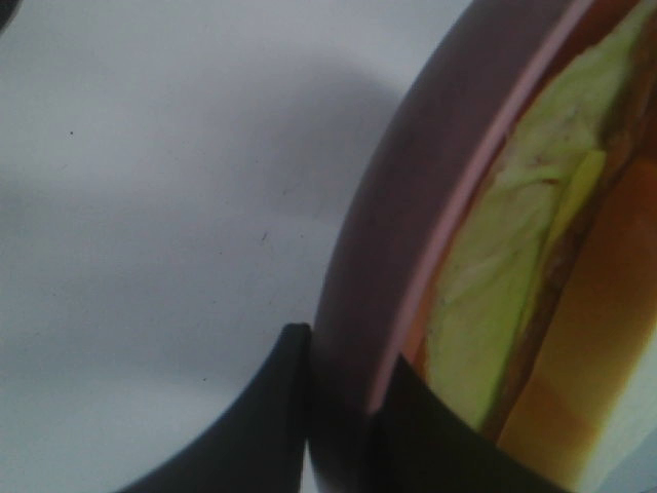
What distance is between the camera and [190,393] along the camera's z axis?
1.006ft

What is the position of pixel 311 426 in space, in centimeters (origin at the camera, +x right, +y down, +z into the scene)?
(-0.3, 3.7, 9.5)

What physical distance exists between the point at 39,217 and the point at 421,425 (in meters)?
0.21

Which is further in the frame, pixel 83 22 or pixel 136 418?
pixel 136 418

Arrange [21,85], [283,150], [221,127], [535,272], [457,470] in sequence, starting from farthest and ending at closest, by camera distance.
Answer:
1. [283,150]
2. [221,127]
3. [21,85]
4. [535,272]
5. [457,470]

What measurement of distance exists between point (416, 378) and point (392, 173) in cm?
3.7

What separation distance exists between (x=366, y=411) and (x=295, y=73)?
223 mm

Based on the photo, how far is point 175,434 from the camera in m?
0.31

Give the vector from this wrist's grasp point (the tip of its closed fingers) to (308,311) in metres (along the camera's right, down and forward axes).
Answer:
(-0.013, 0.025, 0.218)

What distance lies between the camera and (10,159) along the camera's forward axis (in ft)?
0.71

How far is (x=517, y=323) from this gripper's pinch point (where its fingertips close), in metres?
0.05

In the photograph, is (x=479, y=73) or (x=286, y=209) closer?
(x=479, y=73)

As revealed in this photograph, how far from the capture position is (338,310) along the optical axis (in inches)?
3.39

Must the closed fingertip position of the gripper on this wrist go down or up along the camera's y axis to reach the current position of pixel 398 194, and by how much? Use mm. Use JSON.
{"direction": "up", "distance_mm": 36}

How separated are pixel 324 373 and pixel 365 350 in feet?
0.04

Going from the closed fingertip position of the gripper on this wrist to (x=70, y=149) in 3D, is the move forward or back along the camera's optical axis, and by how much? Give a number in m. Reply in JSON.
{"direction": "forward", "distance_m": 0.108}

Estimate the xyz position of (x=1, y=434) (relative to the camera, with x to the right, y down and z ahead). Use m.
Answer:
(-0.160, 0.102, 0.252)

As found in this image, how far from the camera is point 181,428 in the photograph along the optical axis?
311 millimetres

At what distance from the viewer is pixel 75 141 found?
0.748 ft

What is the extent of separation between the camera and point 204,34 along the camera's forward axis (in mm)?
244

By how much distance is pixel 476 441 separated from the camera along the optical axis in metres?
0.07

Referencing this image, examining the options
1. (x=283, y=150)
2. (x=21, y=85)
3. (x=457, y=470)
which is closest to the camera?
(x=457, y=470)

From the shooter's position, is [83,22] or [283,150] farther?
[283,150]

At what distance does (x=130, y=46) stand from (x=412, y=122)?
18.9 centimetres

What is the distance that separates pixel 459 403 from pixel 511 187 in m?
0.06

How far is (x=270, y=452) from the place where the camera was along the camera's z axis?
68 mm

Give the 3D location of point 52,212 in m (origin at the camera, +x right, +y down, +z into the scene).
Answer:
(-0.124, -0.007, 0.232)
